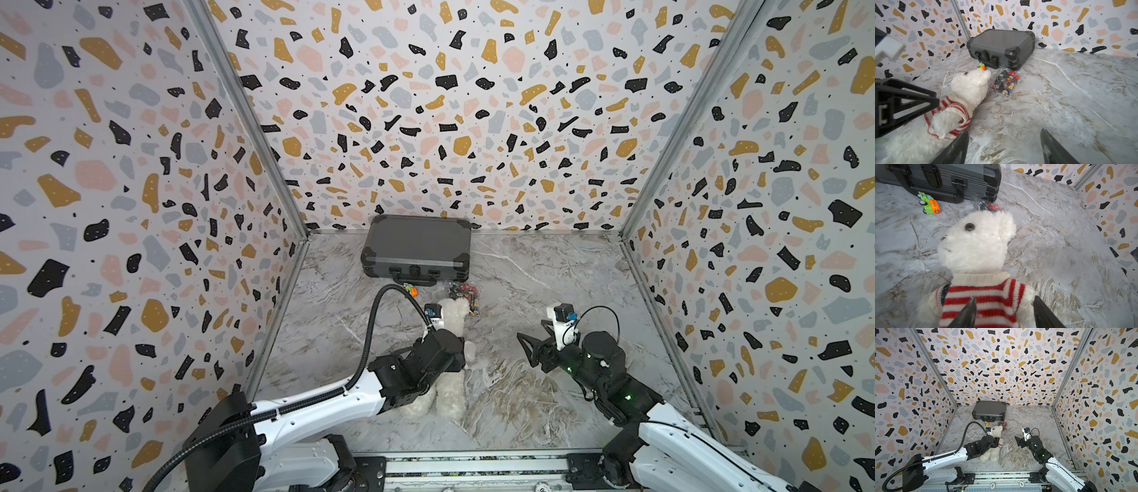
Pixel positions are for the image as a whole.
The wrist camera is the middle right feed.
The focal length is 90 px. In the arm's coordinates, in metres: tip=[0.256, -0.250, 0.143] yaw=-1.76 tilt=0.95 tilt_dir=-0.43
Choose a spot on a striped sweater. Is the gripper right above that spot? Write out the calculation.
Striped sweater: pixel (981, 290)
Going straight down, the gripper lands at: (996, 302)
Error right in the image ≈ -0.020 m
Error up in the image ≈ 0.013 m
Image right, in the arm's axes = (cos(yaw), sin(yaw)) = (cos(-1.76), sin(-1.76)) = (-0.188, -0.982)
Image up, in the arm's axes = (-sin(yaw), cos(yaw)) = (0.982, -0.188)
Move = error right * image right + error up * image up = -0.020 * (-0.188, -0.982) + 0.013 * (0.982, -0.188) = (0.017, 0.017) m
Goal = tip + move = (0.256, -0.250) + (0.017, 0.017) = (0.273, -0.233) m
Distance to move = sqrt(0.017^2 + 0.017^2) = 0.024 m
Lined up (within 0.02 m)? 0.024 >= 0.02, so no
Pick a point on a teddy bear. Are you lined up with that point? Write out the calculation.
Teddy bear: pixel (974, 243)
Going straight down, the gripper lands at: (996, 302)
Error right in the image ≈ -0.037 m
Error up in the image ≈ 0.074 m
Image right, in the arm's axes = (cos(yaw), sin(yaw)) = (cos(-1.76), sin(-1.76)) = (-0.188, -0.982)
Image up, in the arm's axes = (-sin(yaw), cos(yaw)) = (0.982, -0.188)
Move = error right * image right + error up * image up = -0.037 * (-0.188, -0.982) + 0.074 * (0.982, -0.188) = (0.080, 0.022) m
Goal = tip + move = (0.256, -0.250) + (0.080, 0.022) = (0.336, -0.228) m
Distance to move = sqrt(0.080^2 + 0.022^2) = 0.083 m
Lined up (within 0.02 m)? 0.083 >= 0.02, so no
